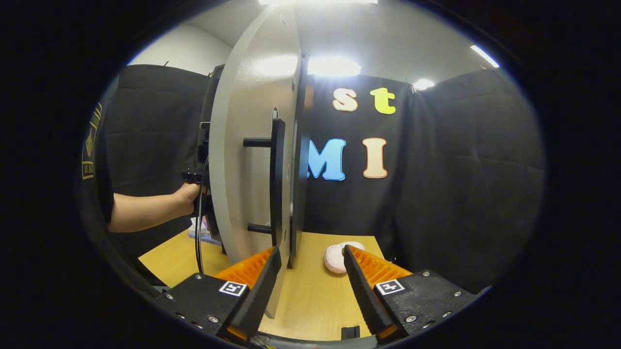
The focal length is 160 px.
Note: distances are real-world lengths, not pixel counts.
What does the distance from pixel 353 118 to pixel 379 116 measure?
7.96 inches

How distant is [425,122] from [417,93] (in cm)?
34.7

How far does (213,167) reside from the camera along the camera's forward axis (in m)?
0.11

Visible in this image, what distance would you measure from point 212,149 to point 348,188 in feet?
2.99

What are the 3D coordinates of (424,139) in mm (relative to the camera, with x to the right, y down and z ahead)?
(738, -283, 787)

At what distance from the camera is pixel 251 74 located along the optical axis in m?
0.12

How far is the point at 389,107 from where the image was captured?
0.95 m

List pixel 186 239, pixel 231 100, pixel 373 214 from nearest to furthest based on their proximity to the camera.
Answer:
pixel 231 100, pixel 186 239, pixel 373 214

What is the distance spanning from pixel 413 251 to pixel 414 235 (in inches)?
4.92

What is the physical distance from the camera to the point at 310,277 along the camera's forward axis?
1.612ft

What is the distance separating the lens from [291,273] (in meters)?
0.51

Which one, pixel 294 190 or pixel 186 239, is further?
pixel 186 239

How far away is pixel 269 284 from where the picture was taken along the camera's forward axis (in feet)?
0.31

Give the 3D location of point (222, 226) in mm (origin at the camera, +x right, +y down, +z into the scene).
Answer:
(-86, 53, 126)

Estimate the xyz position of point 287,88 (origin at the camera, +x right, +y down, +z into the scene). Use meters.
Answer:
(-0.051, -0.216, 0.279)

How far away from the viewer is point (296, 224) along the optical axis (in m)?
0.50

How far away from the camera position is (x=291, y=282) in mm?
457

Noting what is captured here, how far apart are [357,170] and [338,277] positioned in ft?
2.32

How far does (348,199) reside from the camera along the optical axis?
3.145ft

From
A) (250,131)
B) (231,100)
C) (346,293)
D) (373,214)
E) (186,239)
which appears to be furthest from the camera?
(373,214)

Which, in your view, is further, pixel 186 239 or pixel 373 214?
pixel 373 214

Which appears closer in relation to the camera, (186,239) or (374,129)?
(186,239)

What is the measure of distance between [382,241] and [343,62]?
1.68m
